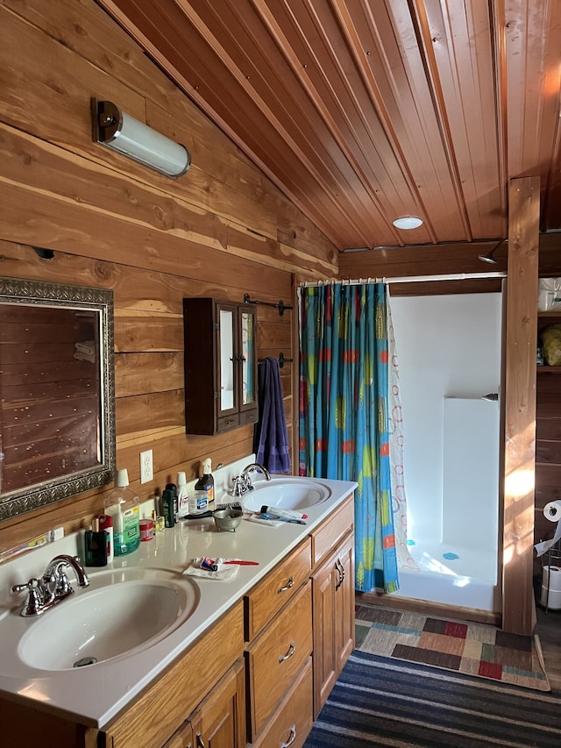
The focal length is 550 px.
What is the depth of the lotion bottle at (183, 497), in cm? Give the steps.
Opposite edges: (182, 471), (183, 517)
Actual size parallel to the image plane ≈ 16.6 cm
Size in the image = √((183 − 182)² + (517 − 471)²) = 46 px
Depth = focal length × actual size / size in the image = 550 × 16.6 / 46 = 198.5 cm
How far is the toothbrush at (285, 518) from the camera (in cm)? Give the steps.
Opposite edges: (258, 515), (306, 521)
Actual size parallel to the image plane ≈ 17.7 cm
Size in the image = √((306 − 258)² + (521 − 515)²) = 48 px
Depth = focal length × actual size / size in the image = 550 × 17.7 / 48 = 202.8 cm
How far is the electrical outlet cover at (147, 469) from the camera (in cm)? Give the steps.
Opposite edges: (146, 450), (146, 483)
Actual size parallel to the image plane ≈ 11.4 cm
Size in the image = 483 − 450 = 33 px
Depth = focal length × actual size / size in the image = 550 × 11.4 / 33 = 190.0 cm
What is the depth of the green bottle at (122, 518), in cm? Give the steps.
Opposite edges: (119, 469), (124, 555)
Actual size parallel to the image plane ≈ 26.5 cm
Size in the image = √((124 − 119)² + (555 − 469)²) = 86 px
Depth = focal length × actual size / size in the image = 550 × 26.5 / 86 = 169.5 cm
